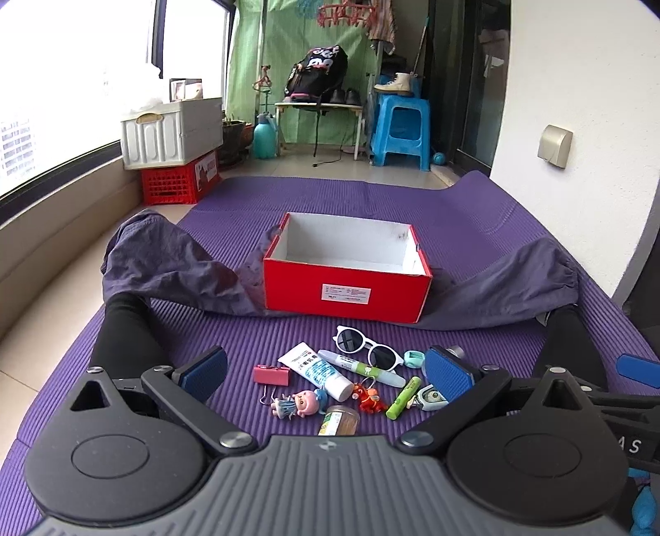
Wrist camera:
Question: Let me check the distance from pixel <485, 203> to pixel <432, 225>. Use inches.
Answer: Roughly 11.0 inches.

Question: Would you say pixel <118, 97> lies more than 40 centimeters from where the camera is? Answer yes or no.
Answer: Yes.

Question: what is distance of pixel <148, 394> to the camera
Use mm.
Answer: Looks like 78 millimeters.

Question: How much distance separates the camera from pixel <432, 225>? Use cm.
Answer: It's 97.1 centimeters away.

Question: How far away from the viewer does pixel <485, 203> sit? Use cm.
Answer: It's 103.4 centimeters away.

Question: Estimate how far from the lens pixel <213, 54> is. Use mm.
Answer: Pixel <213, 54> sits about 1645 millimeters away.

